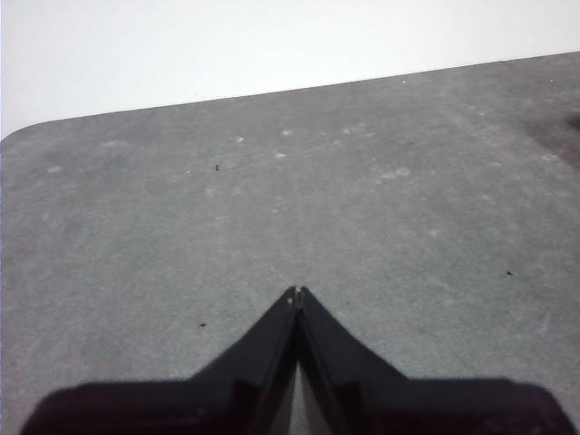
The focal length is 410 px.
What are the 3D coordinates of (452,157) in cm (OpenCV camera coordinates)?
(17.0, -6.6, 45.0)

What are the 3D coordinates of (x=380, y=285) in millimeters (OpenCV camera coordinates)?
(59, 49, 295)

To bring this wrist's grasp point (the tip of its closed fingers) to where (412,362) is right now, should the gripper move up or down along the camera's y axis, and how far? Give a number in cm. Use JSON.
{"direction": "down", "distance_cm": 5.7}

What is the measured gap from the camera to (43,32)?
61.6 cm

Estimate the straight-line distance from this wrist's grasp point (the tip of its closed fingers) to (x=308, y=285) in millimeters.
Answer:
172

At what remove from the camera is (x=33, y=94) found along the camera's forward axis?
2.177ft

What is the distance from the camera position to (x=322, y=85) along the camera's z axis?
715 mm

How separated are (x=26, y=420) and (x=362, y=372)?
24.1cm

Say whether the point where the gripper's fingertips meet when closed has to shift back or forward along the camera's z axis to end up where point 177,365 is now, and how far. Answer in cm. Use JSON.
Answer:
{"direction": "forward", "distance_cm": 12.2}

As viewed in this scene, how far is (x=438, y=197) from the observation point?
0.385m

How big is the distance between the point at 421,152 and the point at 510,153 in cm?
9.1

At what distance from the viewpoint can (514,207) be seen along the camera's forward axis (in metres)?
0.359

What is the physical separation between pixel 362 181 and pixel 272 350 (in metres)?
0.349

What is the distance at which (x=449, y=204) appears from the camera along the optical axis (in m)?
0.373

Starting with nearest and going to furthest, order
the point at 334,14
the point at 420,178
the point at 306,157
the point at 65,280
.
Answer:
the point at 65,280, the point at 420,178, the point at 306,157, the point at 334,14

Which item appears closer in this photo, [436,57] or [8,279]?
[8,279]

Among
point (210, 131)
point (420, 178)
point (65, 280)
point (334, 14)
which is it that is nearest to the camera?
point (65, 280)

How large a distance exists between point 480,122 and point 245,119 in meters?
0.325

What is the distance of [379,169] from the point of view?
445 millimetres

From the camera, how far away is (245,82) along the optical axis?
69.5 cm

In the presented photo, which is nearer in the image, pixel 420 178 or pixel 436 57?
pixel 420 178

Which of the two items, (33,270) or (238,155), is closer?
(33,270)

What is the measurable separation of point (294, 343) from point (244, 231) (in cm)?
26.2

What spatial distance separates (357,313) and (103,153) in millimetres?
439

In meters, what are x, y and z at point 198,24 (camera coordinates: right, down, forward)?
(-0.151, -0.299, 0.637)

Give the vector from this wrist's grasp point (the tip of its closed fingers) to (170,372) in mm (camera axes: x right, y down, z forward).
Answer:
(-76, 67, 118)

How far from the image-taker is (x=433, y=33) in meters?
0.690
